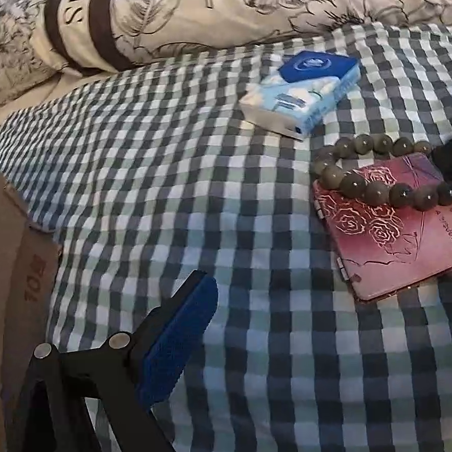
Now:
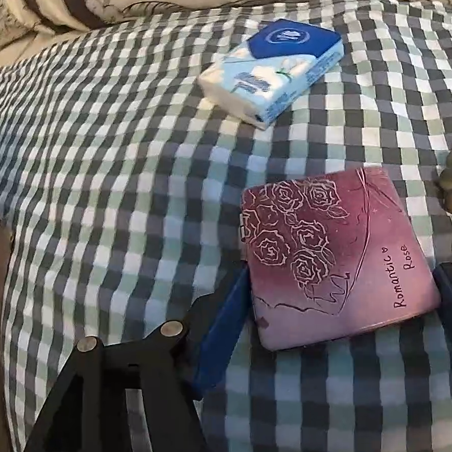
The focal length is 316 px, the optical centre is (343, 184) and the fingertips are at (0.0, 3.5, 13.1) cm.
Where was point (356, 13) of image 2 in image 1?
[365, 41]
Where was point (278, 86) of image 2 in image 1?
[311, 103]
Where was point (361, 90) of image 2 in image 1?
[379, 103]
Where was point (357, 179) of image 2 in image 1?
[405, 164]
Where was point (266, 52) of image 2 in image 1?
[296, 77]
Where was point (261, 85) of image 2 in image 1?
[297, 102]
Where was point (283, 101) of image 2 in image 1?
[316, 115]
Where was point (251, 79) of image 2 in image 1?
[288, 99]
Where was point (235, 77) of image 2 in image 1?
[275, 98]
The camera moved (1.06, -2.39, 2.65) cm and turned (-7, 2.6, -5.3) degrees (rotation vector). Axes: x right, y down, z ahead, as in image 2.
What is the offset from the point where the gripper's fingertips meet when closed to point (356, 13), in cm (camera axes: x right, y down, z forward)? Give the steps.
Same point in image 1: (365, 41)
Lens distortion: too large to triangulate
Estimated depth ≈ 20.1 cm
Right of the camera ≈ 0.9 cm
Down from the camera ≈ -12.3 cm
Offset = (right, down, depth) − fingertips = (0.9, -12.3, 20.1) − (0.0, 3.5, 13.1) = (0.9, -15.8, 7.0) cm
If I closed now, would that point be between the fingertips? no
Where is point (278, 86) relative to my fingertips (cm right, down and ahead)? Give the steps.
Same point in image 1: (311, 103)
Lens distortion: small
Without the rotation = (311, 103) rotated by (7, -2.6, 5.3) degrees = (305, 56)
Parallax in y = 56 − 86 = -30 px
Pixels from centre = 56 − 184 = -128 px
Depth = (focal length × move down − pixels from centre × move ahead) ÷ parallax = (316 × (-2.39) − (-128) × 2.65) ÷ (-30) = (-755.24 − (-339.2)) ÷ (-30) = -416.04 ÷ (-30) = 13.9 cm
Right of the camera ≈ -3.0 cm
Down from the camera ≈ -4.6 cm
Offset = (right, down, depth) − fingertips = (-3.0, -4.6, 13.9) − (0.0, 3.5, 13.1) = (-3.0, -8.1, 0.8) cm
If I closed now, would that point be between the fingertips? no
